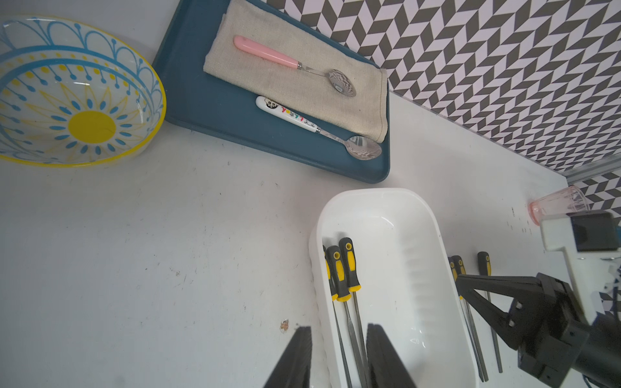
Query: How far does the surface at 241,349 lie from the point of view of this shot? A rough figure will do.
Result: 222 millimeters
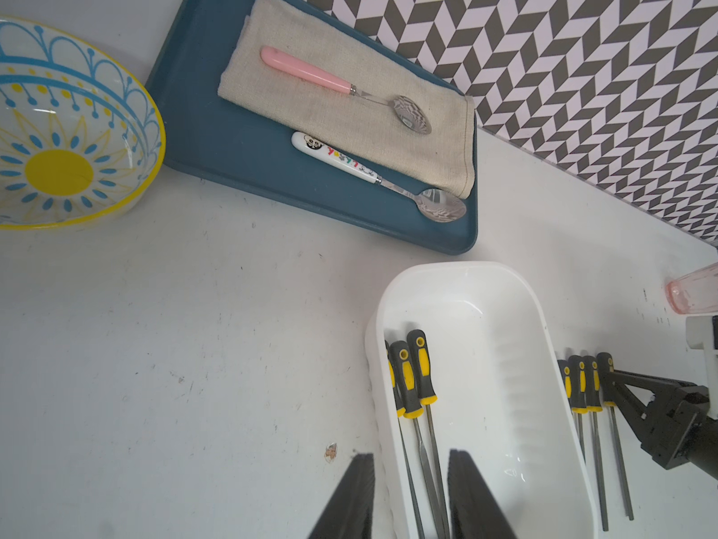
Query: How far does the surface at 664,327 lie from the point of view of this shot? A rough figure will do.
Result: 458 millimeters
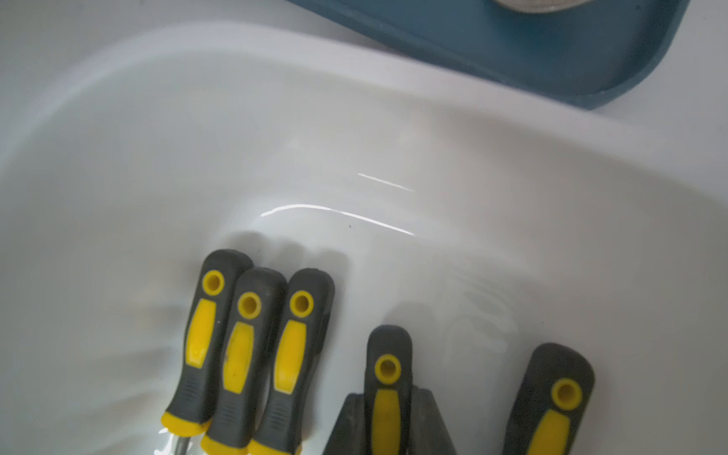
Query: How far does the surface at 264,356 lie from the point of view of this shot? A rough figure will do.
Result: 100 millimeters
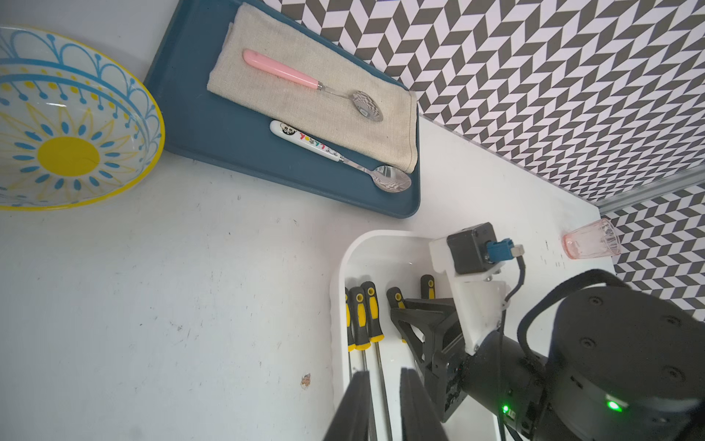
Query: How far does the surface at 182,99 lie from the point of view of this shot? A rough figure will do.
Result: 266 millimeters
